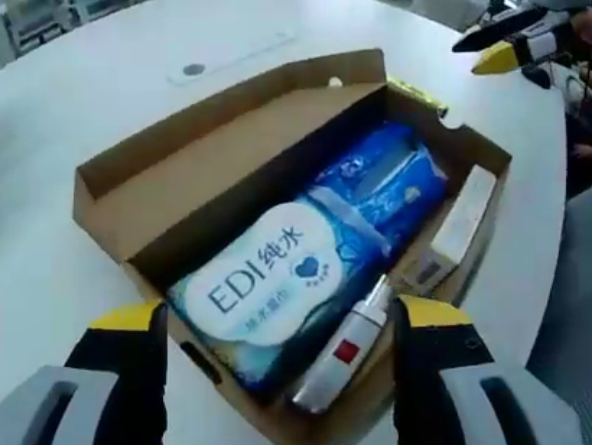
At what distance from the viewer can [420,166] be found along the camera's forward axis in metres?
0.255

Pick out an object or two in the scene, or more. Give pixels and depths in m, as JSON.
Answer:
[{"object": "blue pack", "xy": [389, 175], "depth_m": 0.252}, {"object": "open shoe box", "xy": [132, 200], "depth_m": 0.232}, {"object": "slim white tube", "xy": [342, 348], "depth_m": 0.199}, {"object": "small flat carton", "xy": [454, 234], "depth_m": 0.215}]

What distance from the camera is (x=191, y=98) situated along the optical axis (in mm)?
391

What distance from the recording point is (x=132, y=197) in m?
0.236

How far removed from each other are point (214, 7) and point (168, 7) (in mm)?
154

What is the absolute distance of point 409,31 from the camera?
1.988 ft

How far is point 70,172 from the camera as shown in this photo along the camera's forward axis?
301 millimetres

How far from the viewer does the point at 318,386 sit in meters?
0.184

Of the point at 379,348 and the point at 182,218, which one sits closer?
the point at 182,218

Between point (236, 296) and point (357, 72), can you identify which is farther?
point (357, 72)

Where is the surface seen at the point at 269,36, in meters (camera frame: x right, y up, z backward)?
(-0.049, 0.363, -0.522)

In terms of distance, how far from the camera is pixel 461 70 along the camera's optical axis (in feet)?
1.662

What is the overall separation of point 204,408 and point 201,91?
39.8 centimetres

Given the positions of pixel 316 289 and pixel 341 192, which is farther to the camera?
pixel 341 192

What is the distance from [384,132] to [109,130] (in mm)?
351

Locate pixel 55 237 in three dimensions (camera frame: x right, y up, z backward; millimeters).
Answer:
(-253, -28, -253)

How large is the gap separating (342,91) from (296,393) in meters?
0.280

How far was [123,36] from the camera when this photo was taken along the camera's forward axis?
1.737ft
